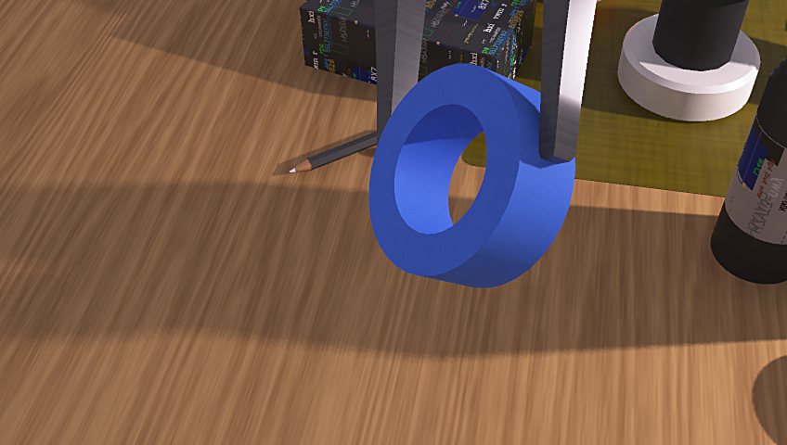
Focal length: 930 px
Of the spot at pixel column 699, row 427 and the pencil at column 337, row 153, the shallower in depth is the spot at pixel column 699, row 427.
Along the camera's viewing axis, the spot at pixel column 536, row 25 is 0.807m out.
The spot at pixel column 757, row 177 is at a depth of 0.559m.
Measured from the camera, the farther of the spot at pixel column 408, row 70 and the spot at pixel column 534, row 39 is the spot at pixel column 534, row 39.
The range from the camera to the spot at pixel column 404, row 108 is 0.237m.
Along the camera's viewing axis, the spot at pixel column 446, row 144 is 0.241m out.
